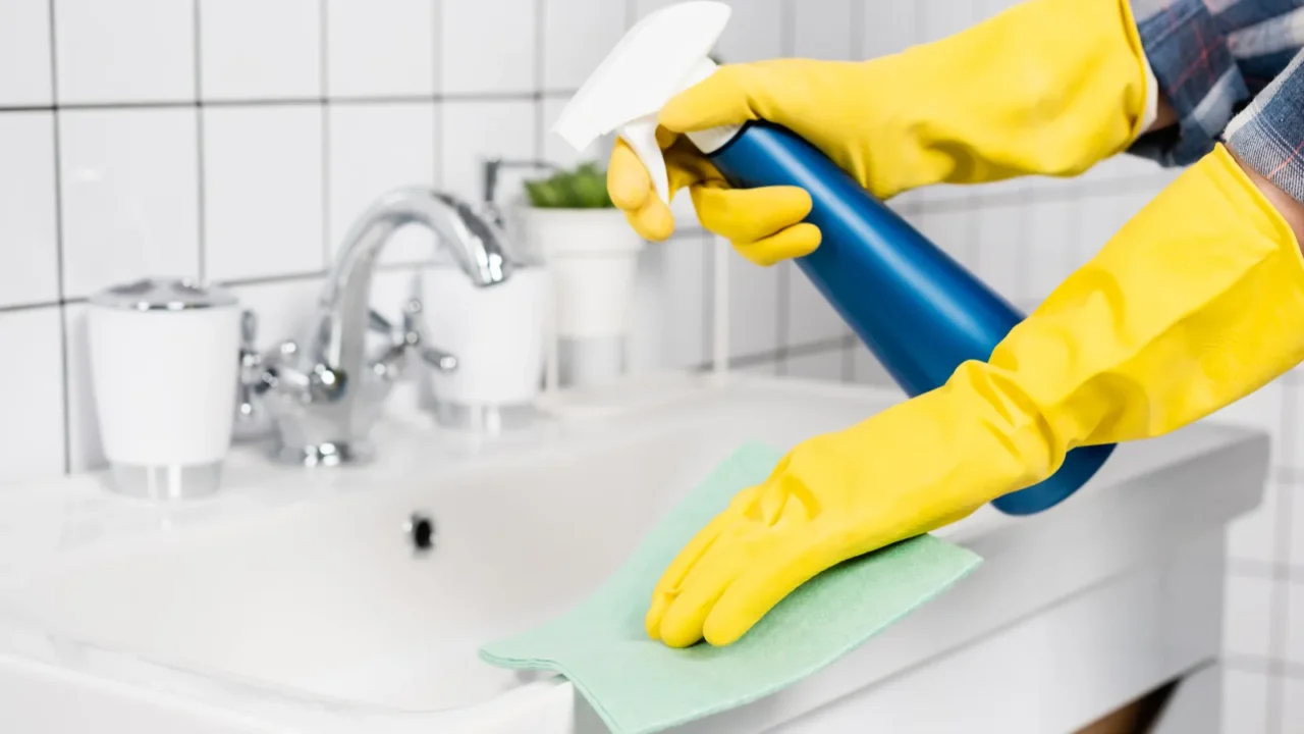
Prompt: What width must the gripper clear to close on the white plant pot near (586, 266)?
Response: 0.06 m

Prompt: Length of the white ceramic tumbler near (163, 384) (longest side)?
Response: 0.11 m

Prompt: Can you tell whether the white ceramic tumbler near (163, 384) is broader than 0.04 m? Write 1 for yes and 0 for no.
Response: 1

Prompt: Which is farther away in this picture, the white plant pot near (586, 266) or the white ceramic tumbler near (163, 384)?
Response: The white plant pot

Prompt: How far apart are the white ceramic tumbler near (163, 384) and the white plant pot near (586, 266) in real space, point to point?
Response: 0.36 m

